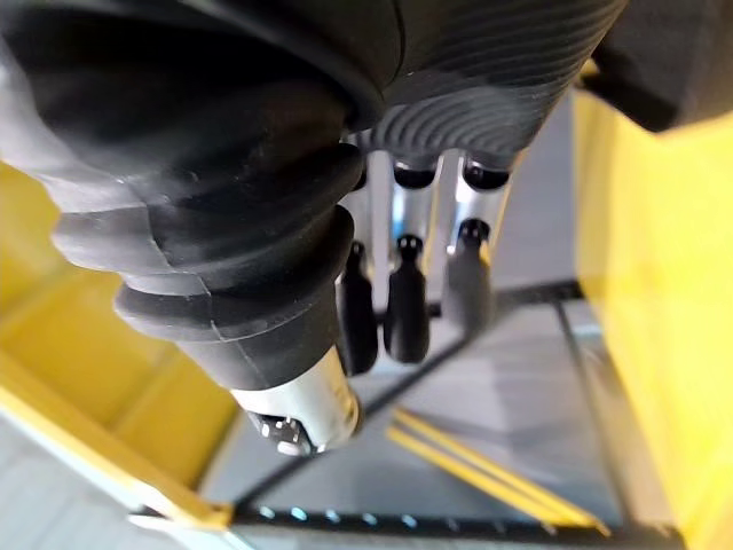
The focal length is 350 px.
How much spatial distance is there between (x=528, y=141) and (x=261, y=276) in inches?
3.37

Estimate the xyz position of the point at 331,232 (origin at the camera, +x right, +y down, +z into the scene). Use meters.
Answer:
(-0.006, -0.014, 0.082)

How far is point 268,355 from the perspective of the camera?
0.089m

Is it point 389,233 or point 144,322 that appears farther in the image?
point 389,233

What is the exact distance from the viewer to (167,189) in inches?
2.13

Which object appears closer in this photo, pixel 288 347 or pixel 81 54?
pixel 81 54

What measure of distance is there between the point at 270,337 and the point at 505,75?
7.9 cm

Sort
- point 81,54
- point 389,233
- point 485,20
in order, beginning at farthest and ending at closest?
point 389,233 → point 485,20 → point 81,54

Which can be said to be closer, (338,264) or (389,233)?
(338,264)

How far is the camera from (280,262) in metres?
0.071

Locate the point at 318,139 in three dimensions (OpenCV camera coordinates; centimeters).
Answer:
(-0.7, -2.7, 6.3)

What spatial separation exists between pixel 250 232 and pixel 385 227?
86mm

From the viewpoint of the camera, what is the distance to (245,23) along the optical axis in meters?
0.046

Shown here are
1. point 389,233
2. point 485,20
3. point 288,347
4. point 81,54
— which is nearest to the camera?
point 81,54

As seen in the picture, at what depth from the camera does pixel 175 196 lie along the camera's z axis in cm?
5.5

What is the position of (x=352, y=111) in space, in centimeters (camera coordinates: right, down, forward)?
(-0.1, -3.4, 6.6)

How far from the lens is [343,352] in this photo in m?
0.125

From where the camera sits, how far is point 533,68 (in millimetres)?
74

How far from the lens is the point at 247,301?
7.2 cm

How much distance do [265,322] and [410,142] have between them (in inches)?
2.62

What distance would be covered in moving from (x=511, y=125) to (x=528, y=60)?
21mm

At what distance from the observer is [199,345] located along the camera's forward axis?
0.077 meters

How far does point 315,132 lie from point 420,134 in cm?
4.5
